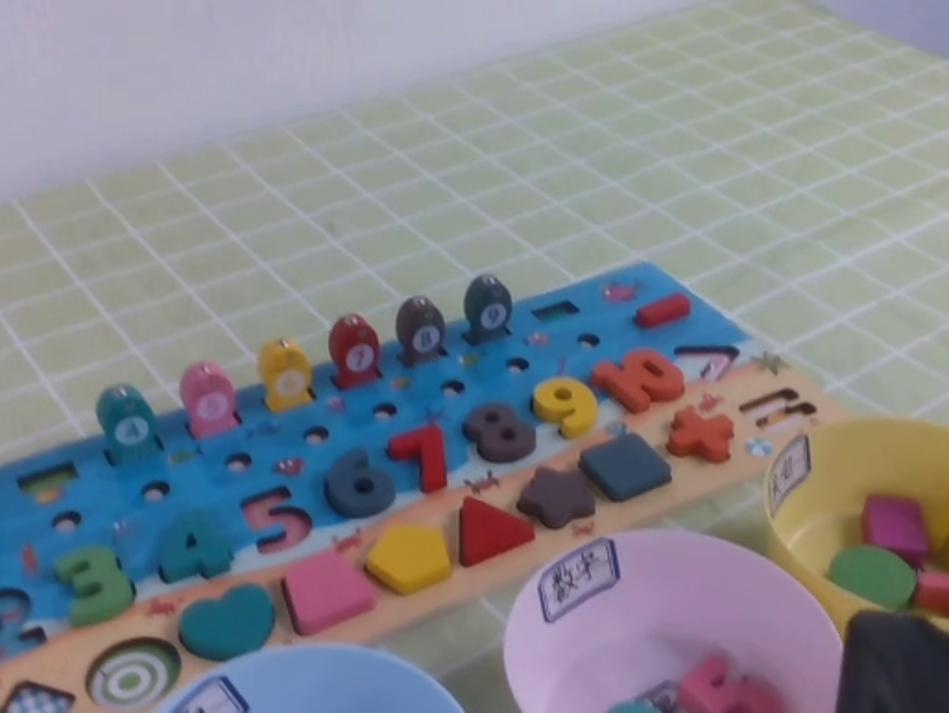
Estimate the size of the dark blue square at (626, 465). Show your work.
True span ≈ 3.5 cm
Endpoints: (591, 481), (658, 452)
Apparent span = √((658 - 591)² + (481 - 452)²) = 73 px
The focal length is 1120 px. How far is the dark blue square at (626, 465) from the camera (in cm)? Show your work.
Distance = focal length × true span / apparent span = 1120 × 3.5 / 73 = 53.7 cm
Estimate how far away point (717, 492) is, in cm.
51.3
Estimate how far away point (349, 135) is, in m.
0.79
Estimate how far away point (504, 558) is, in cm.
47.5
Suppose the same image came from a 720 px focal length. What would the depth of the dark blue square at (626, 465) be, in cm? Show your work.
Distance = focal length × true span / apparent span = 720 × 3.5 / 73 = 34.5 cm
